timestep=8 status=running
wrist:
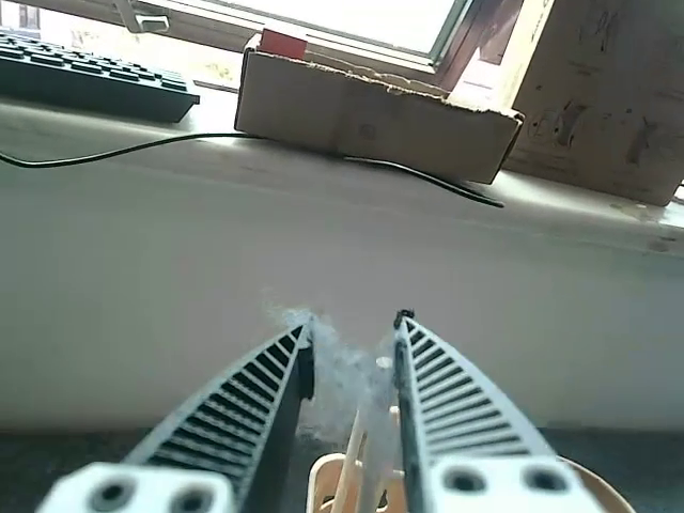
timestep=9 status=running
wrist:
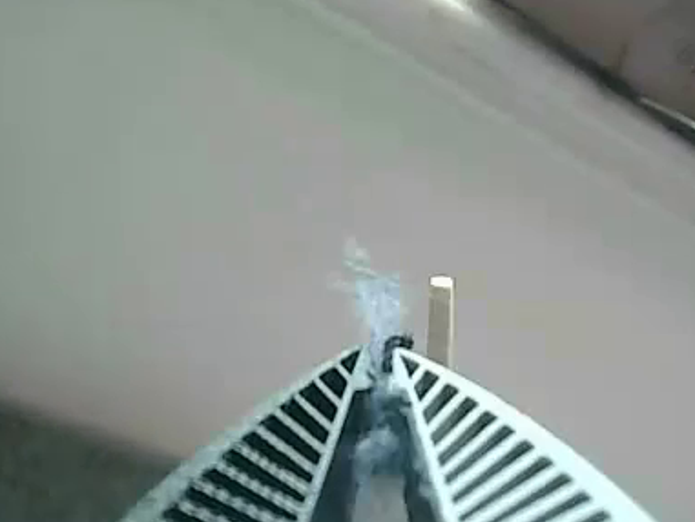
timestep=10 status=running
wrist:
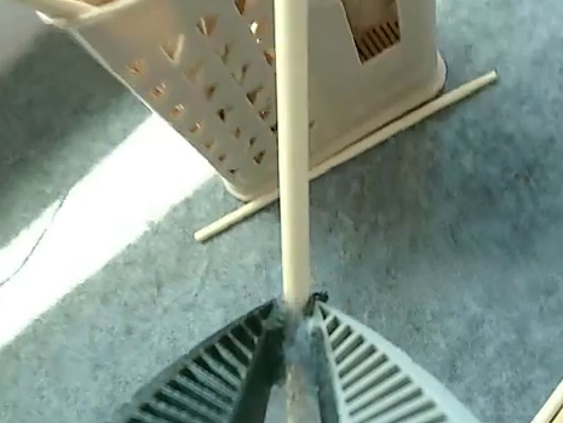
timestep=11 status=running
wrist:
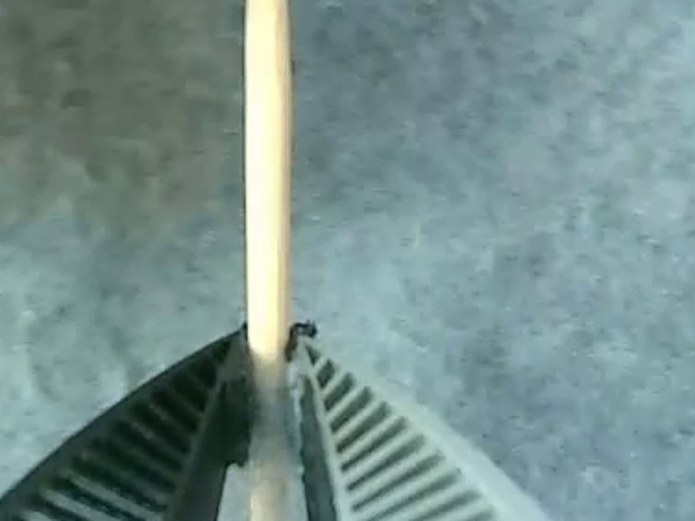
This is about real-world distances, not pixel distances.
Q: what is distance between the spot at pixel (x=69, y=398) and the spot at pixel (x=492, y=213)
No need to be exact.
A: Just about 0.11 m.
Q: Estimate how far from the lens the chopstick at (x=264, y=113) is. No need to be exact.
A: I'd estimate 0.12 m.
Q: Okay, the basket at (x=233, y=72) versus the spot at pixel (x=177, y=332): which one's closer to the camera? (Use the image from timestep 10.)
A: Looks like the basket at (x=233, y=72).
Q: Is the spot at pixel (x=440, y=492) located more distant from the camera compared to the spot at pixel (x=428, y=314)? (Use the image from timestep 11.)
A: nope
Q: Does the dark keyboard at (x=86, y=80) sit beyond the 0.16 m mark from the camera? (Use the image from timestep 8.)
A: yep
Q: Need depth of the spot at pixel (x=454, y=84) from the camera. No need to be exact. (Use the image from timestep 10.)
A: Approximately 0.31 m.
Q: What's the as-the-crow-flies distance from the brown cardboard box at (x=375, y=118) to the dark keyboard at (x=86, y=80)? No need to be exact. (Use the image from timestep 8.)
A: Roughly 0.17 m in a straight line.
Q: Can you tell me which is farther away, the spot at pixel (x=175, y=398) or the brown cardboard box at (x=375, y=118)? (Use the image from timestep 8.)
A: I think the spot at pixel (x=175, y=398).
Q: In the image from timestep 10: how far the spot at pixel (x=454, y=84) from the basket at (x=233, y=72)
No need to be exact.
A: My estimate is 0.14 m.
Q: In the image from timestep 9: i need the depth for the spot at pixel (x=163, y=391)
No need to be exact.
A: 0.41 m from the camera.
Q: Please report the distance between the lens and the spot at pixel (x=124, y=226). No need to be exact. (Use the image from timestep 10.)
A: Around 0.34 m.
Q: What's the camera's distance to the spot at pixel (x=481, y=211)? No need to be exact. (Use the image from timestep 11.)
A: It's 0.19 m away.
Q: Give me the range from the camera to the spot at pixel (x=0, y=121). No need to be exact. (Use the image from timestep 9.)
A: 0.33 m from the camera.
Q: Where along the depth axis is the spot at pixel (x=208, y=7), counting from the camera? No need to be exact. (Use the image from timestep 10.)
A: About 0.20 m from the camera.
